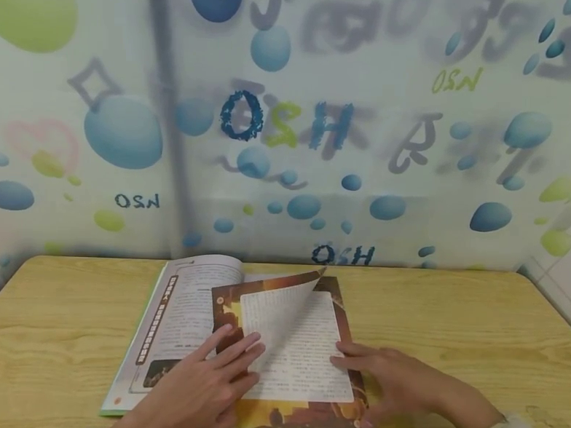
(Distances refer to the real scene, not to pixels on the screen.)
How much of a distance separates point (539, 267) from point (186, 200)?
2.232ft

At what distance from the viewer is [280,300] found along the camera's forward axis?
521mm

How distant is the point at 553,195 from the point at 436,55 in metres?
0.334

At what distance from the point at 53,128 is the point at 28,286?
1.072 feet

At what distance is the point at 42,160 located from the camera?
1.714 ft

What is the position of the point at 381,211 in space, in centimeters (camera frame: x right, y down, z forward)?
(17.0, -0.5, 63.7)

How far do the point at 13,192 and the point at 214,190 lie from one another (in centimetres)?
34.5

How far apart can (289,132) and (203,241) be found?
11.76 inches

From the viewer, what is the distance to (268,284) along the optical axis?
508mm

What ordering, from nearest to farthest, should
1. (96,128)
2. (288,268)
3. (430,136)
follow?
(96,128) → (430,136) → (288,268)

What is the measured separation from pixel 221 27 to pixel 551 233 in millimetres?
687

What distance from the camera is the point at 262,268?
686 millimetres

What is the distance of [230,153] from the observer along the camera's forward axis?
559 millimetres

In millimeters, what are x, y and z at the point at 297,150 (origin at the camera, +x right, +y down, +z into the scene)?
(18, -110, 540)

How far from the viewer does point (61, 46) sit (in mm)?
417

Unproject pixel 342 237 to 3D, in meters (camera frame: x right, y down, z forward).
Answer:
(0.108, 0.049, 0.678)

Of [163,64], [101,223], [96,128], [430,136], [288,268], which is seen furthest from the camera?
[288,268]

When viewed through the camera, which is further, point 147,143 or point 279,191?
point 279,191

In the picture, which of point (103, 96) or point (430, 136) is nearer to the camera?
point (103, 96)

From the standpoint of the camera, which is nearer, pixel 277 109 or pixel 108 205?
pixel 277 109

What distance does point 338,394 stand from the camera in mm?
492

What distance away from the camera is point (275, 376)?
0.500 meters

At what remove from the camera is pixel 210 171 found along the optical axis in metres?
0.571
